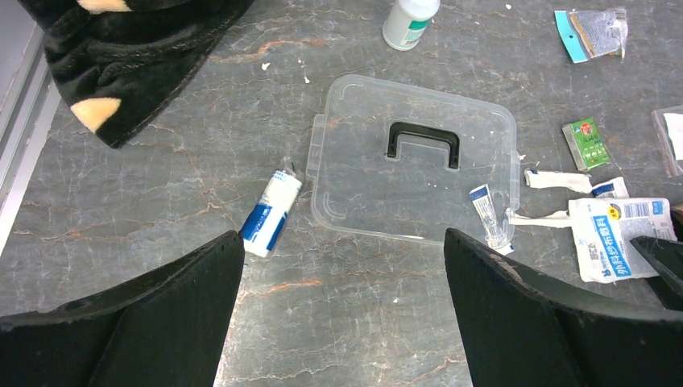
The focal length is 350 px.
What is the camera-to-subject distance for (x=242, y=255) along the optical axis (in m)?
0.150

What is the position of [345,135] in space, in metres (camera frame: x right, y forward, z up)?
(-0.001, 0.383, 0.065)

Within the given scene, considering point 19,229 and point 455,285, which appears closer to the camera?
point 455,285

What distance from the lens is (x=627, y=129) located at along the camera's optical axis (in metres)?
0.447

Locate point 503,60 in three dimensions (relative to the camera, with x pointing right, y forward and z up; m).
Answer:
(0.197, 0.434, 0.168)

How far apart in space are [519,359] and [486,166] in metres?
0.349

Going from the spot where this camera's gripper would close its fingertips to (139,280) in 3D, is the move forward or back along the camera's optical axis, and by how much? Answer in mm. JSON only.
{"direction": "back", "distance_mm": 57}

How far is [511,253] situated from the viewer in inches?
15.42

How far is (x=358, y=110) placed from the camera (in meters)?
0.390

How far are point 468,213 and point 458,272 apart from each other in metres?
0.279

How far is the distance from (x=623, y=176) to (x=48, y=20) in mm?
630

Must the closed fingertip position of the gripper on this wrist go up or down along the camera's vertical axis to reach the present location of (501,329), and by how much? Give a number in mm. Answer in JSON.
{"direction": "down", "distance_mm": 18}

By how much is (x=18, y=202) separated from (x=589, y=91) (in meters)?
0.648

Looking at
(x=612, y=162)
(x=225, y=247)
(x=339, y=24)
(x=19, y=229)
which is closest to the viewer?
(x=225, y=247)

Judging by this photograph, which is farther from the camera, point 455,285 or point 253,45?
point 253,45

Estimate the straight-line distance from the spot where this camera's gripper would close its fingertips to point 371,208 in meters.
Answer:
0.227

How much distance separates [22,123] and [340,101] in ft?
1.039

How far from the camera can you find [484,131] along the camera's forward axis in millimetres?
410

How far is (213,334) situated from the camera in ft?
0.376

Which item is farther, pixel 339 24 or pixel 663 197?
pixel 663 197

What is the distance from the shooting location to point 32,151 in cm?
33.1

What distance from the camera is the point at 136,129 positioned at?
0.345m

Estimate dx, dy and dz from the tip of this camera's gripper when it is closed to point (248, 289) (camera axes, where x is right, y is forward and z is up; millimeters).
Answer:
(-95, 191, -74)

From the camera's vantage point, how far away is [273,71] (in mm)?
382

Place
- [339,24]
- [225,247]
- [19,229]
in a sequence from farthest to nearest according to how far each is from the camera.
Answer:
[339,24] → [19,229] → [225,247]

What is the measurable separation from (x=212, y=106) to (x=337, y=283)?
0.226 meters

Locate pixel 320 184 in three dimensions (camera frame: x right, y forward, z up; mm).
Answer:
(-28, 370, 11)
